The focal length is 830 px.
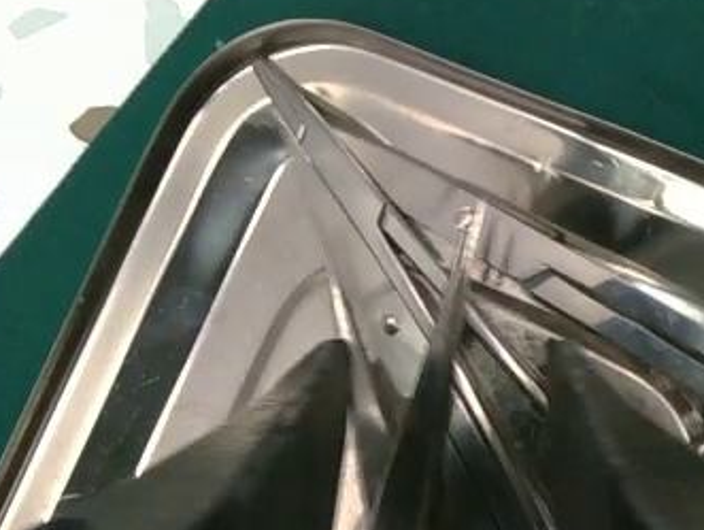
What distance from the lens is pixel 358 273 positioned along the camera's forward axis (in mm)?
167

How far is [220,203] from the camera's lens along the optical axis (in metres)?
0.181

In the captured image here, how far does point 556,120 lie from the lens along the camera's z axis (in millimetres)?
154

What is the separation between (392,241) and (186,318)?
0.162ft

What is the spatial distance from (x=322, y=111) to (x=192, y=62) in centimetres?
3.7

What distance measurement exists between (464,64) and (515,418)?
7.1 centimetres

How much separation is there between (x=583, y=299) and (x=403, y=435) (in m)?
0.042

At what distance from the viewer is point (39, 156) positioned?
0.668 feet

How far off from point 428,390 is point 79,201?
0.301 feet

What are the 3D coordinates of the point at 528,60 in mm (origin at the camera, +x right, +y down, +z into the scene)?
(35, -41, 162)

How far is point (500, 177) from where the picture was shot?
158 millimetres

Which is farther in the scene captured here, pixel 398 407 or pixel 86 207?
pixel 86 207

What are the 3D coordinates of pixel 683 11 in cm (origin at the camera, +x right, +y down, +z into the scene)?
(6.4, -4.9, 15.1)

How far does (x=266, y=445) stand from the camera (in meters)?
0.099

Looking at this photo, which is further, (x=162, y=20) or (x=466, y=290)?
(x=162, y=20)

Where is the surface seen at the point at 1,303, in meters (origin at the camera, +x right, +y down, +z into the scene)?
(-0.077, 0.008, 0.201)

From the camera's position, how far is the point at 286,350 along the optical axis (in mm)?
175

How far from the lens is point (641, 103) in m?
0.153

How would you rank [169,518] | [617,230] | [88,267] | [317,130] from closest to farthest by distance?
[169,518], [617,230], [317,130], [88,267]

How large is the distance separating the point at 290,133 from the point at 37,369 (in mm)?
77

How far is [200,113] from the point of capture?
0.590ft

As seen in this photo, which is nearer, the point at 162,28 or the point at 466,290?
the point at 466,290

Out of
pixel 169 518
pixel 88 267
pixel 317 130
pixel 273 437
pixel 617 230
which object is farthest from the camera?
pixel 88 267
